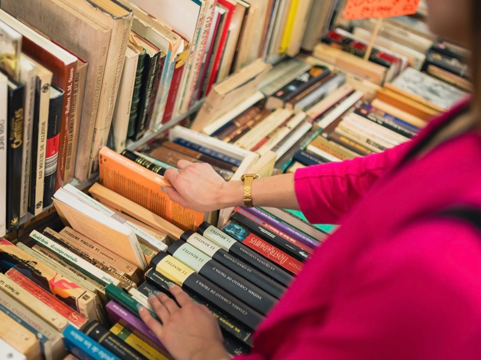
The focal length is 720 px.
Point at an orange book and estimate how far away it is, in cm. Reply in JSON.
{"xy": [144, 189], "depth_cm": 127.6}
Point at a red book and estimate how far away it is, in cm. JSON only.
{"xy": [63, 84], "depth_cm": 109.5}
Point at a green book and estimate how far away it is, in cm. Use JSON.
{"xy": [136, 93], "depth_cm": 127.4}
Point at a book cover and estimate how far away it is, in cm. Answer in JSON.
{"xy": [14, 152], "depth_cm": 107.8}
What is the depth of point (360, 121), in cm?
166.3
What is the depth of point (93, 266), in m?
1.17
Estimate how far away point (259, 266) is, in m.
1.21
